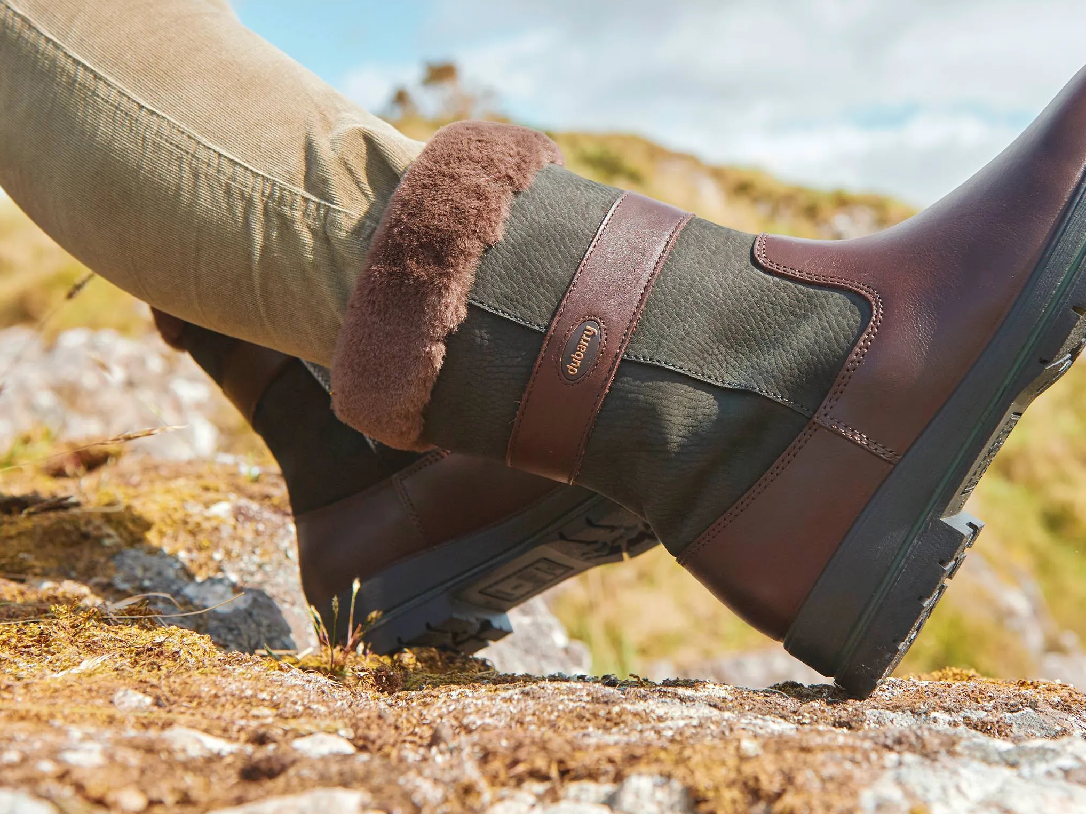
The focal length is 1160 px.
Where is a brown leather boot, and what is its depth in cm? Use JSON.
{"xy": [761, 348], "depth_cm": 48.5}
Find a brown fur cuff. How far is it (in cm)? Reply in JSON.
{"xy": [428, 271], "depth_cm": 45.3}
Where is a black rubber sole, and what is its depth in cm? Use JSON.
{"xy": [993, 400], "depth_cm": 46.6}
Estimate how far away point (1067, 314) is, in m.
0.466
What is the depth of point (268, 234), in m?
0.459
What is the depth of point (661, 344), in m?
0.473
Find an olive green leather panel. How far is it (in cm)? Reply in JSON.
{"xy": [684, 301], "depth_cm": 47.8}
